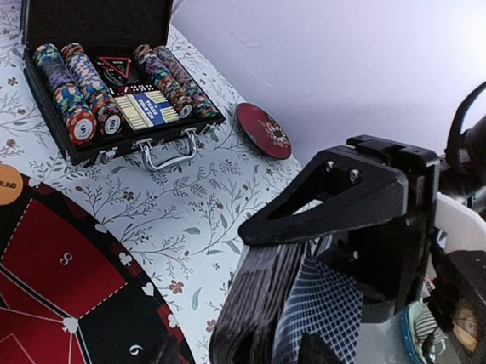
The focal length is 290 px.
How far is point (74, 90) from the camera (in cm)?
30.0
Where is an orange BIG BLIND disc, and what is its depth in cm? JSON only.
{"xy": [2, 184], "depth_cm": 22.6}
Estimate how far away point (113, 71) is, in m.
0.390
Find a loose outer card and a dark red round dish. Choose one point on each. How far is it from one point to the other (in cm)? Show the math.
Loose outer card: at (326, 310), depth ≈ 11.6 cm
Dark red round dish: at (264, 129), depth ≈ 63.6 cm
Offset in the image plane ≈ 20.8 cm
Depth offset = 63.6 - 11.6 = 52.0 cm
Total distance = sqrt(offset in the image plane^2 + depth offset^2) = sqrt(20.8^2 + 52.0^2) = 56.0 cm
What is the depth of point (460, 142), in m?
0.155
